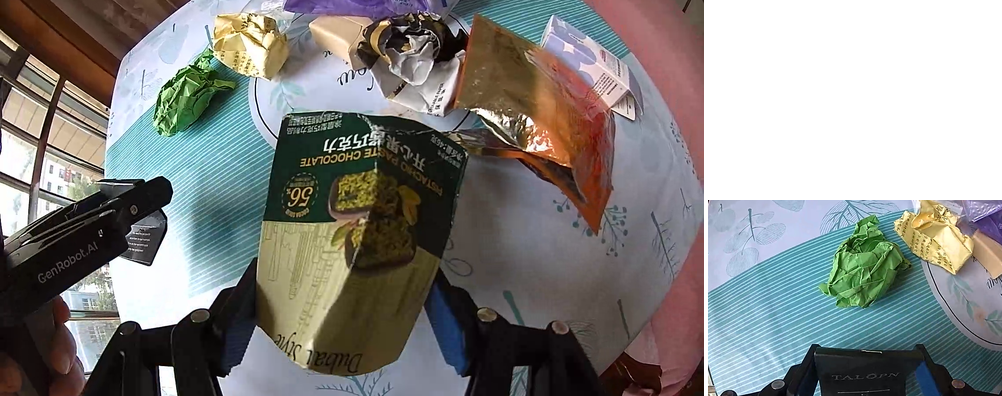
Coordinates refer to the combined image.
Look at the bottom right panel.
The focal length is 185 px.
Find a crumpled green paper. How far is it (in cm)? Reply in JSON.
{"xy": [866, 267], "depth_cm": 13.2}
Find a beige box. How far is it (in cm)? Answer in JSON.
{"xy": [992, 254], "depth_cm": 16.6}
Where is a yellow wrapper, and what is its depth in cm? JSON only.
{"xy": [936, 239], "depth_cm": 15.5}
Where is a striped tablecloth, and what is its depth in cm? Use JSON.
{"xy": [763, 314], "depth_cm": 15.1}
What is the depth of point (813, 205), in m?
0.200
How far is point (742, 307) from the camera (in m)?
0.151
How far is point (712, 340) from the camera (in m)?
0.136
